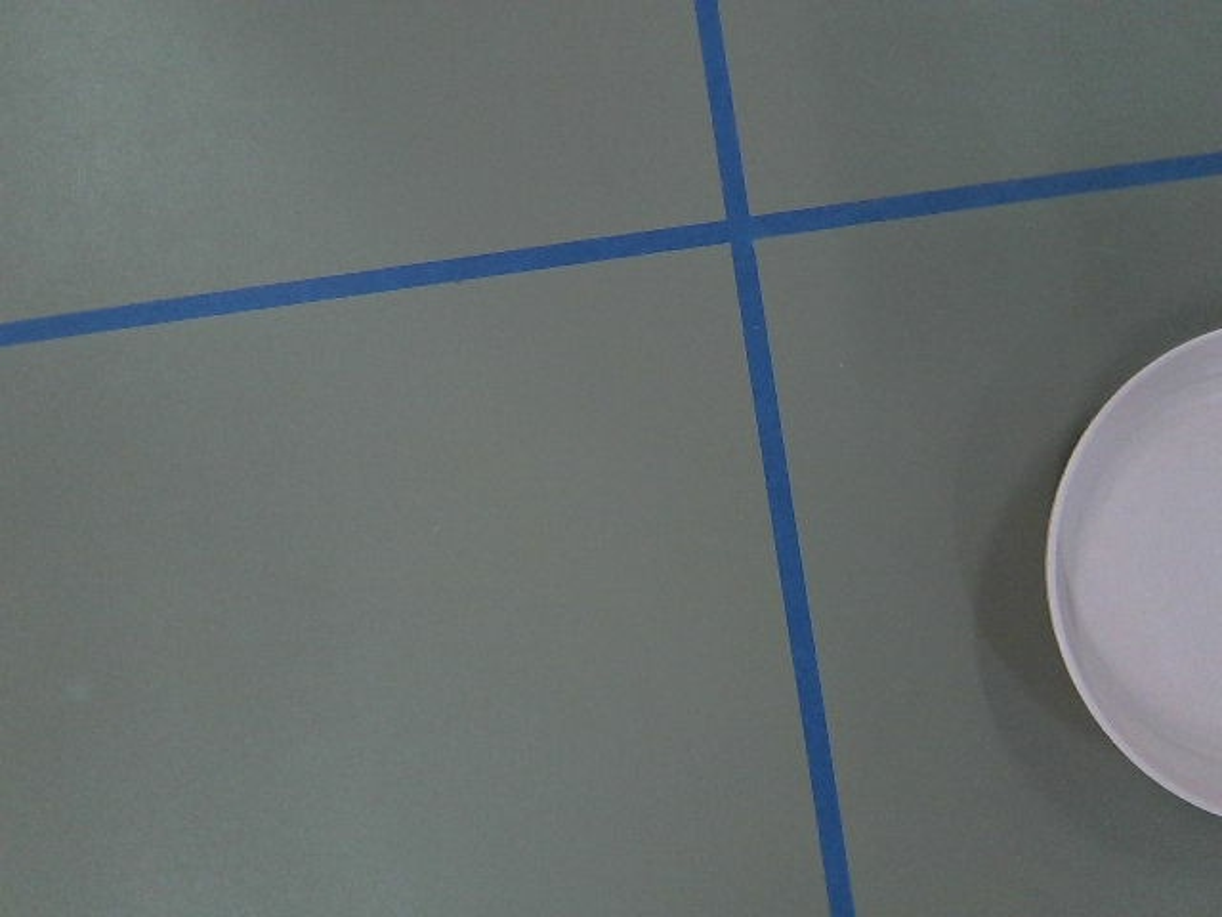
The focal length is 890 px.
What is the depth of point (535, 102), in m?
0.386
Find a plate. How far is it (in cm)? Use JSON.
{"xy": [1135, 530], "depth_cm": 36.2}
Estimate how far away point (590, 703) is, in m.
0.372
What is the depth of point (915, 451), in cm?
37.4
